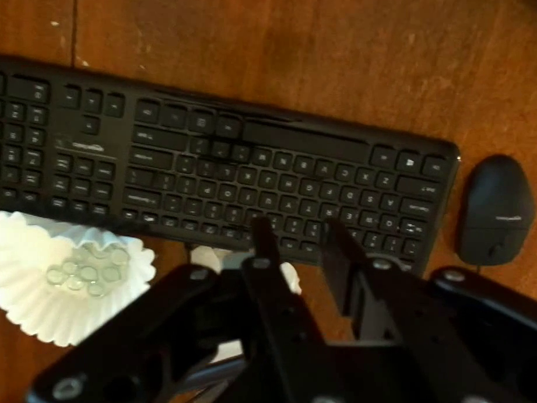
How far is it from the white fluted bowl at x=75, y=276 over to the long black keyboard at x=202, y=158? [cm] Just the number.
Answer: 18.2
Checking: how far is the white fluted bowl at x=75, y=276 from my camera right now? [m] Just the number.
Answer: 0.435
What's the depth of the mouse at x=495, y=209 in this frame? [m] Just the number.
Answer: 0.382
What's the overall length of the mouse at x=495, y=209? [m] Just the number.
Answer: 0.104
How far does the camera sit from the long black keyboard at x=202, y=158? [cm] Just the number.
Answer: 38.1
